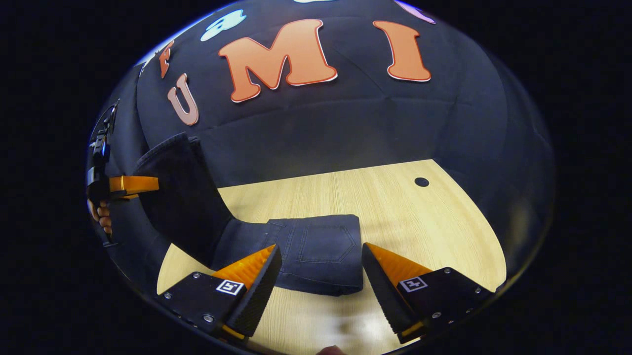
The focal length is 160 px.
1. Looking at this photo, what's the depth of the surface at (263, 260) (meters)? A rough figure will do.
0.11 meters
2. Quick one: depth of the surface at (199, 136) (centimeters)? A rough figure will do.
53 centimeters
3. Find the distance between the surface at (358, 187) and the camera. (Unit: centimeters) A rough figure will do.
52 centimeters
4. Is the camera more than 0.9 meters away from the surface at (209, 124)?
no
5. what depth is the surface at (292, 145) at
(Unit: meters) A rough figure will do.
0.55 meters
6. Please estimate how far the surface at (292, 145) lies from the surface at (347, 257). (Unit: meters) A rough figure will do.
0.44 meters
